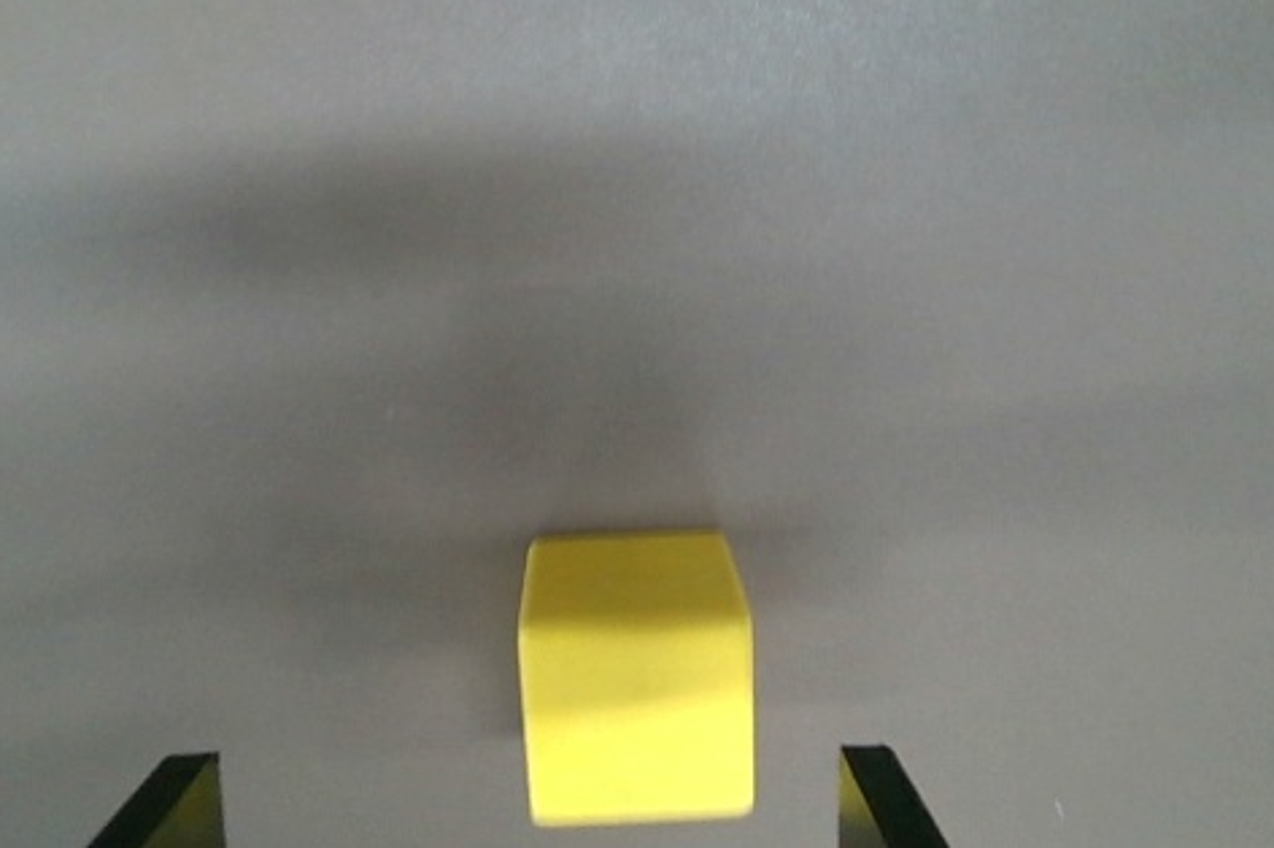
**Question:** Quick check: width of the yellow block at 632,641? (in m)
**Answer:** About 0.049 m.

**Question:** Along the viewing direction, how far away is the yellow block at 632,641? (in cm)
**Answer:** About 21.8 cm.

